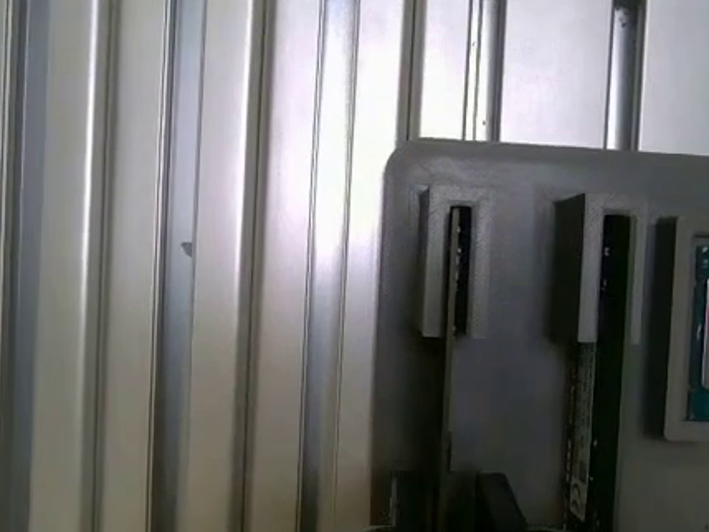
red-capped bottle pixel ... not visible
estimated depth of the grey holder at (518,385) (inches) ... 6.6
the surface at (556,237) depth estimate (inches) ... 6.6
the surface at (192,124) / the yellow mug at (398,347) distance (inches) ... yellow mug not found
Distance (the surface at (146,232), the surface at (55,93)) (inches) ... 1.7
